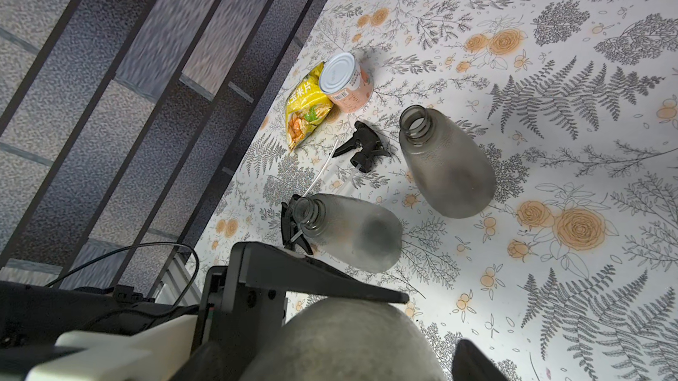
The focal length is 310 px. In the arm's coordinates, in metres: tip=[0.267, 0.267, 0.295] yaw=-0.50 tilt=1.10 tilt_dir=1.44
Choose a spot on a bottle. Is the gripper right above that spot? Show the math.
Bottle: at (450, 165)
Where the gripper would land: (505, 368)
Error right in the picture ≈ 0.009 m (measured in the arm's xy plane; from this camera angle, the point appears left of the landing spot)
Error up in the picture ≈ 0.157 m
Picture right, in the arm's axes = (cos(yaw), sin(yaw)) = (cos(-0.50), sin(-0.50)) = (0.878, -0.479)
Picture up, in the arm's axes = (-sin(yaw), cos(yaw)) = (0.479, 0.878)
Move = error right × picture right + error up × picture up = 0.009 × (0.878, -0.479) + 0.157 × (0.479, 0.878) = (0.083, 0.134) m
Goal = tip + move = (0.267, 0.267) + (0.083, 0.134) = (0.350, 0.401) m
Distance to move = √(0.083² + 0.134²) = 0.158 m
Lined up (within 0.02 m)? 0.158 ≥ 0.02, so no
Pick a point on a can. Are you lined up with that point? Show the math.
Can: at (345, 83)
Where the gripper would land: (505, 368)
Error right in the picture ≈ -0.129 m
Error up in the picture ≈ 0.373 m
Picture right, in the arm's axes = (cos(yaw), sin(yaw)) = (cos(-0.50), sin(-0.50)) = (0.878, -0.479)
Picture up, in the arm's axes = (-sin(yaw), cos(yaw)) = (0.479, 0.878)
Move = error right × picture right + error up × picture up = -0.129 × (0.878, -0.479) + 0.373 × (0.479, 0.878) = (0.065, 0.389) m
Goal = tip + move = (0.267, 0.267) + (0.065, 0.389) = (0.332, 0.656) m
Distance to move = √(0.065² + 0.389²) = 0.394 m
Lined up (within 0.02 m)? 0.394 ≥ 0.02, so no
